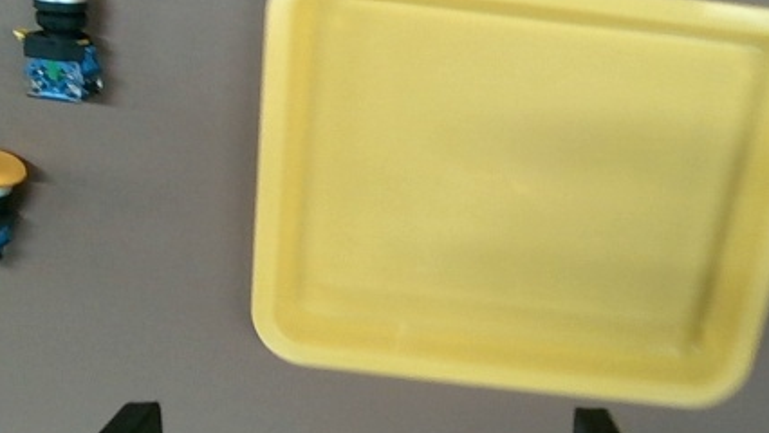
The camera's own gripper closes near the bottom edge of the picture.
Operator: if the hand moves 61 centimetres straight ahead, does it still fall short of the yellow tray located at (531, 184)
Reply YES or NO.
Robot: NO
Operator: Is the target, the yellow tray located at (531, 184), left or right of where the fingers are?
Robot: The yellow tray located at (531, 184)? right.
